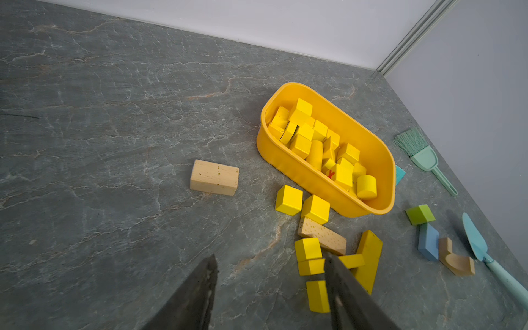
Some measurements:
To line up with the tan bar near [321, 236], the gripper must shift right.
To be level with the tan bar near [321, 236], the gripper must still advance 0.136 metres.
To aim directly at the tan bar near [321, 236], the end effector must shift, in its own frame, down.
